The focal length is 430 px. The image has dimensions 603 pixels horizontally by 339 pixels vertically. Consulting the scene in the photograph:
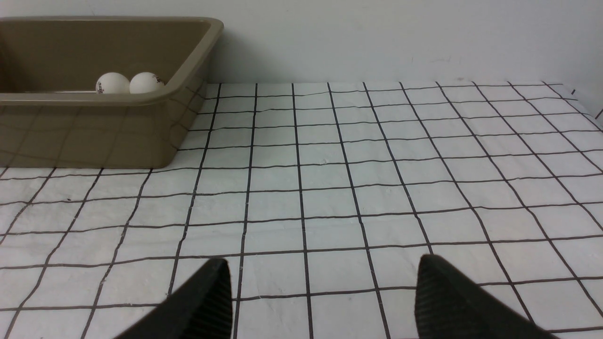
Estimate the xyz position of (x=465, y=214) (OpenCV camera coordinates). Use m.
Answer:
(0.132, 0.032, 0.365)

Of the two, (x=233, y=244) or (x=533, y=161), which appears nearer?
(x=233, y=244)

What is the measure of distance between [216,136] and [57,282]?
21.9 centimetres

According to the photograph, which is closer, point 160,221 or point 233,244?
point 233,244

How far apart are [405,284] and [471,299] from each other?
0.224 m

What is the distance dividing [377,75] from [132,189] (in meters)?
0.350

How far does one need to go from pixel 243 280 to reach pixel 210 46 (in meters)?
0.264

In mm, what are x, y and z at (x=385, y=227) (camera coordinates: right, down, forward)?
(62, 42, 352)

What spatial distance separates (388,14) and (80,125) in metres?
0.373

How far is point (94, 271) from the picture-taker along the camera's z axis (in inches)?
12.38

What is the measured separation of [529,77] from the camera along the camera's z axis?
1.913 ft

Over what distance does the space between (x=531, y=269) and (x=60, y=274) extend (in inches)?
13.61

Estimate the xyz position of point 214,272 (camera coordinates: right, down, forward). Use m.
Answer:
(-0.023, 0.023, 0.104)

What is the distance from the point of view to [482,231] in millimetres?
348

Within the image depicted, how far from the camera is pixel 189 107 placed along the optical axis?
18.03 inches

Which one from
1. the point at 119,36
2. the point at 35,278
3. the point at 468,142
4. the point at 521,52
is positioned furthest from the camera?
the point at 521,52

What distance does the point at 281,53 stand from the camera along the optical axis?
22.28 inches

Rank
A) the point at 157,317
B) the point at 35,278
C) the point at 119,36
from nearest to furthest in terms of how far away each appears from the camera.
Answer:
the point at 157,317
the point at 35,278
the point at 119,36

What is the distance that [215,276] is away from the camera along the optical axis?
0.102 metres

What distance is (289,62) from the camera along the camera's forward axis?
1.881 feet

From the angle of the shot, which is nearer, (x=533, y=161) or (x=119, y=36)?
(x=533, y=161)

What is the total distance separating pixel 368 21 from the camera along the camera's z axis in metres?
0.540

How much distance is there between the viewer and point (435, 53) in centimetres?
56.4
